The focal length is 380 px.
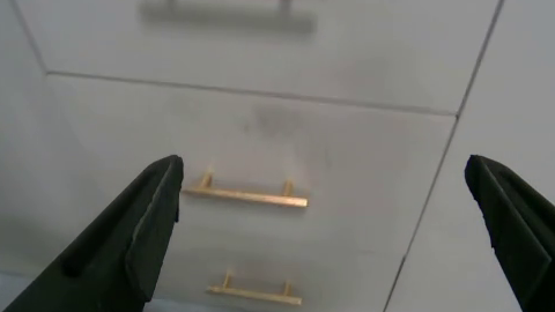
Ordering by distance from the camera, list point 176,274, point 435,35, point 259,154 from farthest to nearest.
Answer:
point 176,274
point 259,154
point 435,35

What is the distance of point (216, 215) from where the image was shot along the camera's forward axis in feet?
1.613

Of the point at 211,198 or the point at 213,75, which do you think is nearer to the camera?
the point at 213,75

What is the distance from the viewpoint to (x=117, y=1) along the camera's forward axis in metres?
0.313

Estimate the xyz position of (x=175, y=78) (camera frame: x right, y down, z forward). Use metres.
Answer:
(-0.093, -0.071, 0.353)

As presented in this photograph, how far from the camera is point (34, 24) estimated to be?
0.339 metres

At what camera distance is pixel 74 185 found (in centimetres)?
49.4

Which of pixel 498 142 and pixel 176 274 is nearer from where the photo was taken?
pixel 498 142

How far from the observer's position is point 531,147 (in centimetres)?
35.2

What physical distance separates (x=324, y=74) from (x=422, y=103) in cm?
9.3

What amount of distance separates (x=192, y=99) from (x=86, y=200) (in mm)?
252

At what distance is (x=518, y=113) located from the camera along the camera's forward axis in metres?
0.330

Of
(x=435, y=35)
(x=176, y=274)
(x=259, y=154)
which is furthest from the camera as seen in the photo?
(x=176, y=274)

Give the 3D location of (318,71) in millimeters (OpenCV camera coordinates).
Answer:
(36, -73, 329)

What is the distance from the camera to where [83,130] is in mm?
419

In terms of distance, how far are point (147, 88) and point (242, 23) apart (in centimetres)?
11.8

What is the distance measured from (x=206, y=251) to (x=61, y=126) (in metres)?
0.256

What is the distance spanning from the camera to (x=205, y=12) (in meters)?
0.308

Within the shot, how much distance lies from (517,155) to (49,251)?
0.702 meters

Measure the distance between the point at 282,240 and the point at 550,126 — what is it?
33.7cm

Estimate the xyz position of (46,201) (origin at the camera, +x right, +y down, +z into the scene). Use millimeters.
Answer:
(-316, 63, 532)

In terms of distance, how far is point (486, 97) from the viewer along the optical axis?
0.324m
